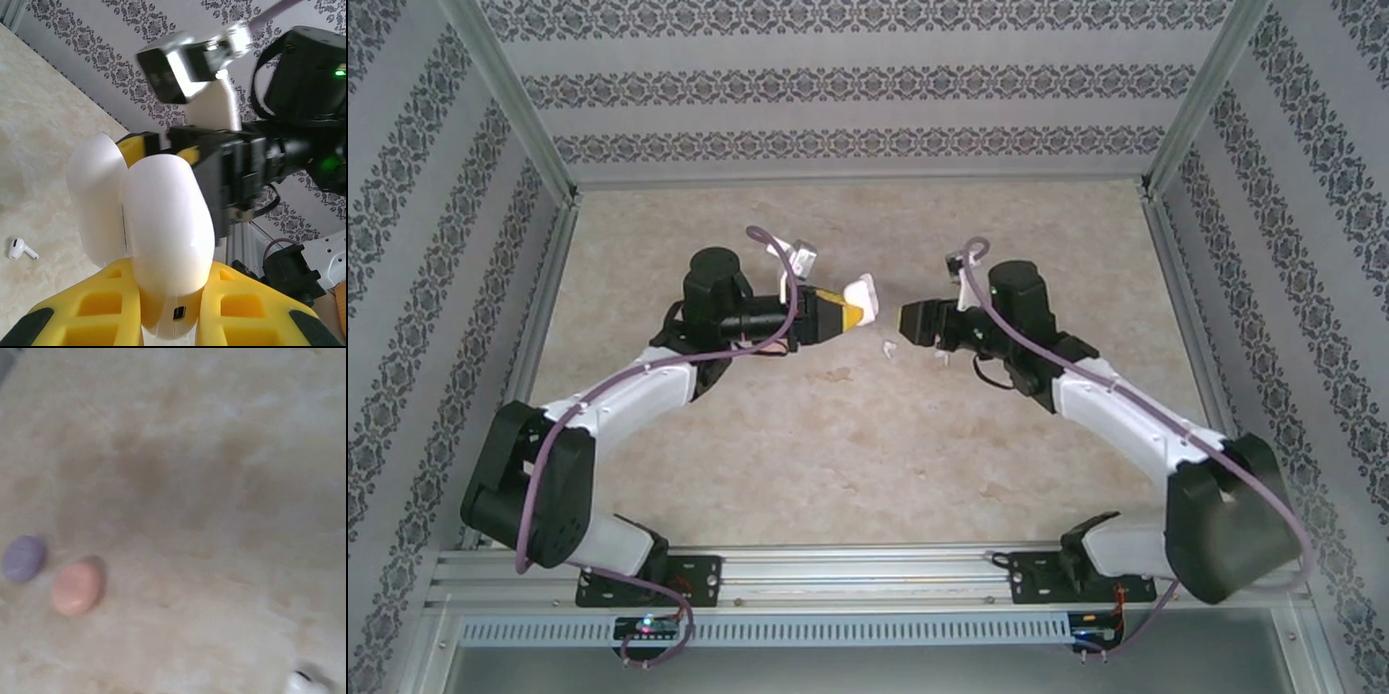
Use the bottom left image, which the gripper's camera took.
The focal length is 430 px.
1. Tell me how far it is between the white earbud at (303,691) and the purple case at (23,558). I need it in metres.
0.280 metres.
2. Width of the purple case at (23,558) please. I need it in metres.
0.052 metres.
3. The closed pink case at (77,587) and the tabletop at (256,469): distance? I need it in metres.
0.169 metres.
